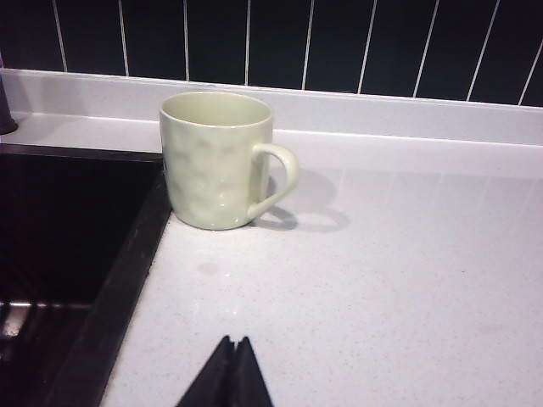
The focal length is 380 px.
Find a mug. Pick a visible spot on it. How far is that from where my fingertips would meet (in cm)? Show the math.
Where the fingertips would meet: pixel (240, 352), depth ≈ 9.6 cm
Mug: pixel (215, 133), depth ≈ 26.8 cm
Forward = object depth - fingertip depth = 26.8 - 9.6 = 17.2 cm
Right of the fingertips ≈ -3.3 cm
Down from the fingertips ≈ -8.5 cm
Distance = √(forward² + right² + down²) = √(17.2² + (-3.3)² + (-8.5)²) = 19.5 cm
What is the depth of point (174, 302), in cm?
24.8
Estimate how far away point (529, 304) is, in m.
0.270
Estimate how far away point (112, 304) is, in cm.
23.7
